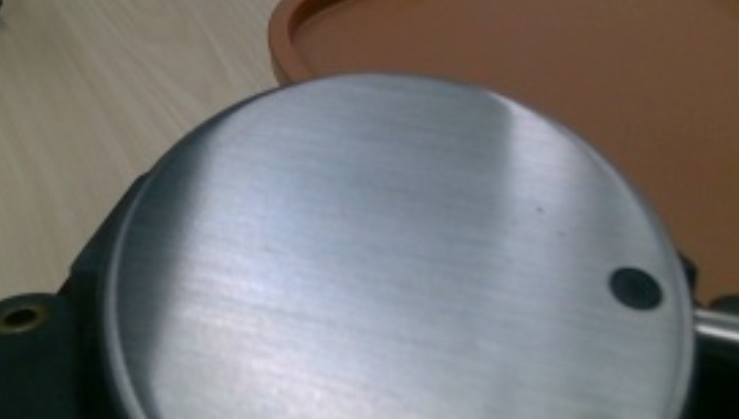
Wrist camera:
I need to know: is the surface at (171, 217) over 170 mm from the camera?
No.
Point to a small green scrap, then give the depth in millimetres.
Not in this picture.
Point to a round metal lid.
(398, 297)
